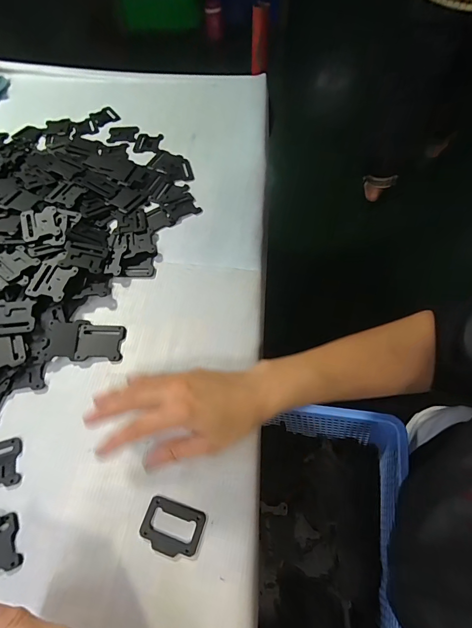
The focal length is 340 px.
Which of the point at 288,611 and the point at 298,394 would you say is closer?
the point at 298,394

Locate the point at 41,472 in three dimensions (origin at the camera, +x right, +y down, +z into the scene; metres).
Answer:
(-0.185, 0.152, 0.325)

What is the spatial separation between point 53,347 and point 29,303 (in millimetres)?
62

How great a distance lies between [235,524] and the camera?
30.1 cm

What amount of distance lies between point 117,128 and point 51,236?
0.301m

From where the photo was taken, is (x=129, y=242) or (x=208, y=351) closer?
(x=208, y=351)

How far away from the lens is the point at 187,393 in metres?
0.282

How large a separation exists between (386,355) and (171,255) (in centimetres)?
28.9

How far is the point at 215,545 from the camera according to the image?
0.292 m

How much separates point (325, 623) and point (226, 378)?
294mm

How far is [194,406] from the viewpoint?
0.274m

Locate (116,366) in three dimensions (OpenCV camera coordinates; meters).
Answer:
(-0.133, 0.058, 0.377)

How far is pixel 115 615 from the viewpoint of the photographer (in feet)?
0.884

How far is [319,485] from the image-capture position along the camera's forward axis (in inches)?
16.44

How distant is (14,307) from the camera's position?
1.286 ft

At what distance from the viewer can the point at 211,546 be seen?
29.1 centimetres

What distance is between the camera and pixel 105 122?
62.9cm

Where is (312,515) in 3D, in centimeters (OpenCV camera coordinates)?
(9.1, 23.9, 40.3)

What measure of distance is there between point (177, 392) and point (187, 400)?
1.3 cm

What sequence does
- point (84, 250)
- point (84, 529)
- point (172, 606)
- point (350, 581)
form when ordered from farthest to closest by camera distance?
point (84, 250) > point (350, 581) > point (84, 529) > point (172, 606)

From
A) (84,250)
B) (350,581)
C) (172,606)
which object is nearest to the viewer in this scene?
(172,606)

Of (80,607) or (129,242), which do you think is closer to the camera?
(80,607)

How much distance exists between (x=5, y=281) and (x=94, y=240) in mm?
115
